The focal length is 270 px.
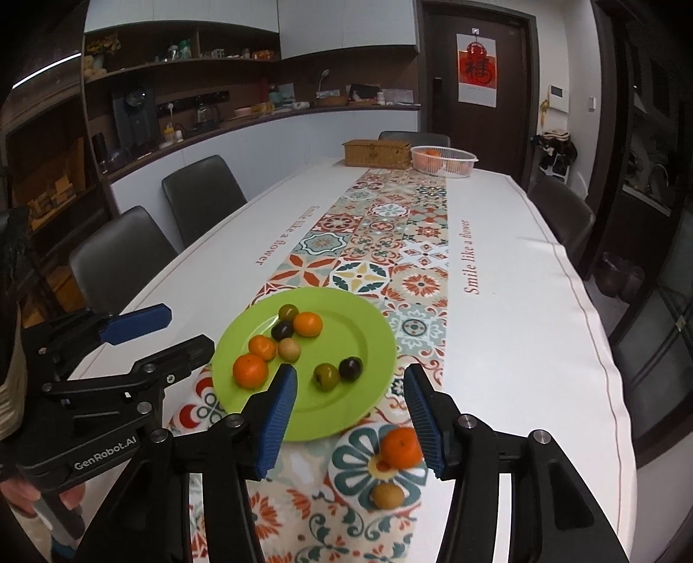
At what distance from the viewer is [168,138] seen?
3.409 feet

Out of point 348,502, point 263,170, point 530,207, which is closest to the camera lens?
point 348,502

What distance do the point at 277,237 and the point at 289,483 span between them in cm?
47.7

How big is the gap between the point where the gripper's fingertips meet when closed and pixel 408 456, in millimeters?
126

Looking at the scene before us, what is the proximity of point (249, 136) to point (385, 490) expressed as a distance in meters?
1.671

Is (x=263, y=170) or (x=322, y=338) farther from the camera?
(x=263, y=170)

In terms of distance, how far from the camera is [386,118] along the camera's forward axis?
1585 mm

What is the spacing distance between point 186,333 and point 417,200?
62.6 centimetres

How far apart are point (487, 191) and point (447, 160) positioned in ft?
0.631

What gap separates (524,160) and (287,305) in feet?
7.864

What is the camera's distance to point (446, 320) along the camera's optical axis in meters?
0.347

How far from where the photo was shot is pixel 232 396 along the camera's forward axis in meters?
0.259

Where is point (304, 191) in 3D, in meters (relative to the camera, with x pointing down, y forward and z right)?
(-0.334, 0.780, -0.143)

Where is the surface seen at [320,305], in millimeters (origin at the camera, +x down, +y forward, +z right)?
(9, 363, -41)

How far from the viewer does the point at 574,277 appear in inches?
15.56

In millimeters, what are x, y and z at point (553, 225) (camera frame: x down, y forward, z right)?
(-196, 547, 545)

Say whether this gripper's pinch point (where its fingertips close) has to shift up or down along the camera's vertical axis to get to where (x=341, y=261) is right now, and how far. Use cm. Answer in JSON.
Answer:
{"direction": "up", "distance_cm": 10.2}

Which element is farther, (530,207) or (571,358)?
(530,207)

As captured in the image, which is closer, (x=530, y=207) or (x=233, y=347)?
(x=233, y=347)

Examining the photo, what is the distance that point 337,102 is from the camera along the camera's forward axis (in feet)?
5.472

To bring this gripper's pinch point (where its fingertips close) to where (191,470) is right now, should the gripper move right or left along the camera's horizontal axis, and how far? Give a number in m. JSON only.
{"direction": "left", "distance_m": 0.051}

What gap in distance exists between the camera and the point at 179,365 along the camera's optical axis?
114 millimetres

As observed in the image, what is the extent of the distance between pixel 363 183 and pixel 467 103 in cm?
177.9

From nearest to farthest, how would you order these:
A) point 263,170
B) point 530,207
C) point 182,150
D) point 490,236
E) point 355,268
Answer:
point 355,268 → point 490,236 → point 530,207 → point 182,150 → point 263,170

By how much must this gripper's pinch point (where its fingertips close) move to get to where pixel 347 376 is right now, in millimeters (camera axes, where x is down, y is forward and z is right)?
(45, 140, -4)

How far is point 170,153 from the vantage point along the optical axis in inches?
32.74

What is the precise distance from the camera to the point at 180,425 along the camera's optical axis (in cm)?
24.3
